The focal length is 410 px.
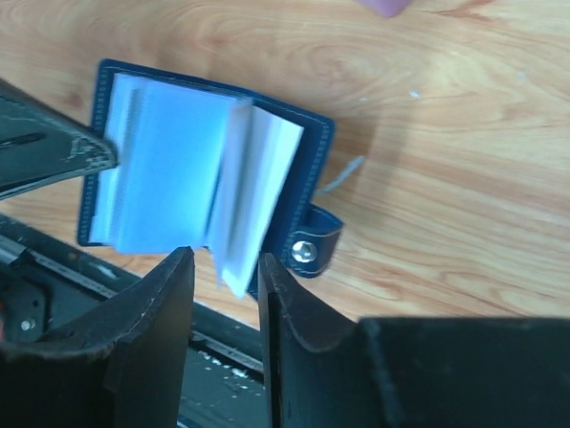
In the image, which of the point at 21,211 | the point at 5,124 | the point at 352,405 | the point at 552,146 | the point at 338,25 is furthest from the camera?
the point at 21,211

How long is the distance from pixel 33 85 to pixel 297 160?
0.25 m

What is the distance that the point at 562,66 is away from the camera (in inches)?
7.58

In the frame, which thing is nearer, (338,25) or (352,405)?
(352,405)

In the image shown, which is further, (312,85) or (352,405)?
(312,85)

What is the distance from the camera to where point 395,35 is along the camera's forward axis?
21.3 cm

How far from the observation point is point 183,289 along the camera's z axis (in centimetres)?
13.9

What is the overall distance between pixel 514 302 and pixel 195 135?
0.18 meters

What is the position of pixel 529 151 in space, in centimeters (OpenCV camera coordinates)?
(11.2, -2.9, 20.2)

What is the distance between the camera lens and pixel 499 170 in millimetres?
207

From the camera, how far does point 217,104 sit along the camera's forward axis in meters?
0.21

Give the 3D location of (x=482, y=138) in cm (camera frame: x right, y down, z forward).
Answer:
(9.4, -3.7, 20.7)

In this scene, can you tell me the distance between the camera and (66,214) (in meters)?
0.31

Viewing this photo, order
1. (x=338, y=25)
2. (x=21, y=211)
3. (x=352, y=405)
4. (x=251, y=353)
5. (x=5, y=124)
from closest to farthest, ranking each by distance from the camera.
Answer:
(x=352, y=405) → (x=5, y=124) → (x=338, y=25) → (x=251, y=353) → (x=21, y=211)

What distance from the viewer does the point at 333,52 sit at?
22.4cm

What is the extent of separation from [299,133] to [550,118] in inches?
4.50

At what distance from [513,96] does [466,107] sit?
2.0 cm

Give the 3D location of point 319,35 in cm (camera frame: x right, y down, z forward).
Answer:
(1.8, -9.7, 22.5)

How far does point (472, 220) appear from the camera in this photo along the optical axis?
0.21 m

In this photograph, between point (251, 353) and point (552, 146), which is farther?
point (251, 353)

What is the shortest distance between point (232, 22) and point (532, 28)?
15.2 cm

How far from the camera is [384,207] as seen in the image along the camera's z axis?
0.23 m

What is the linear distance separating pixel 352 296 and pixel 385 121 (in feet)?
0.33
